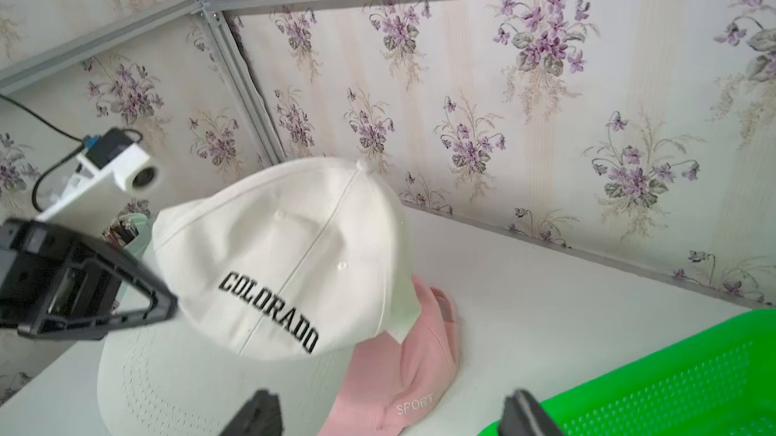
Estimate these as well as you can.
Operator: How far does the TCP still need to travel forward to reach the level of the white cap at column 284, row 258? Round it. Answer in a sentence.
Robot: Measured along the approach axis, the fingertips are short of the white cap at column 284, row 258 by 16 centimetres.
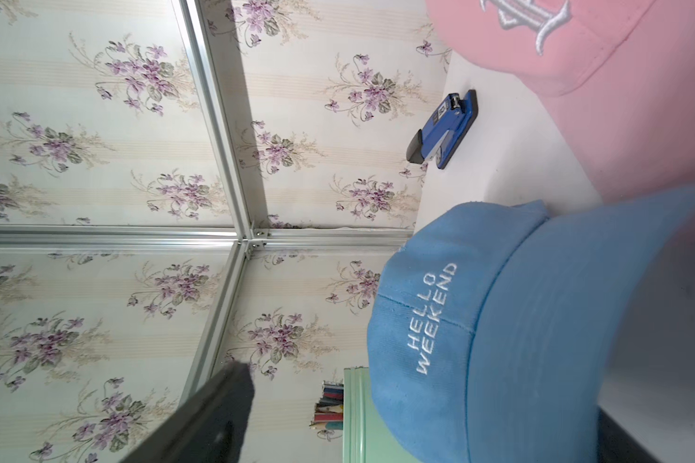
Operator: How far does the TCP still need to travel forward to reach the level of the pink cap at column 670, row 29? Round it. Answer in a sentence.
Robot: Measured along the approach axis, the fingertips are short of the pink cap at column 670, row 29 by 7 centimetres.
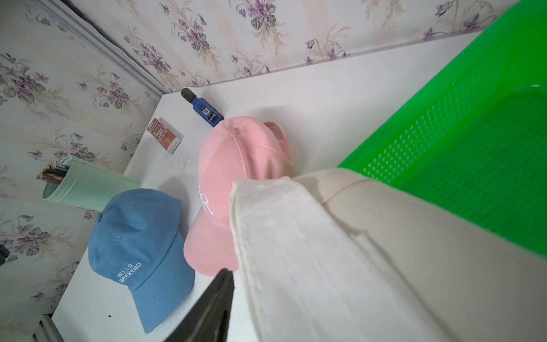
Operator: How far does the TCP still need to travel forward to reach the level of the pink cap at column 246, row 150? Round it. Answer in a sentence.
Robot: Measured along the approach axis, the fingertips are short of the pink cap at column 246, row 150 by 22 centimetres.
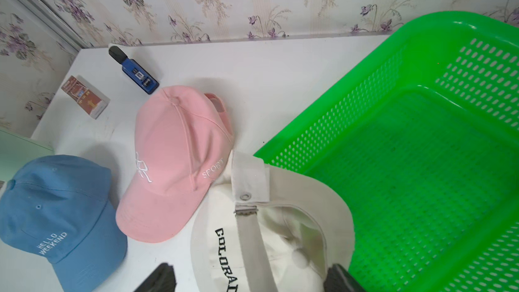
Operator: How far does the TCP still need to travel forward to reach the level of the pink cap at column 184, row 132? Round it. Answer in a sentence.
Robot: Measured along the approach axis, the fingertips are short of the pink cap at column 184, row 132 by 24 centimetres.
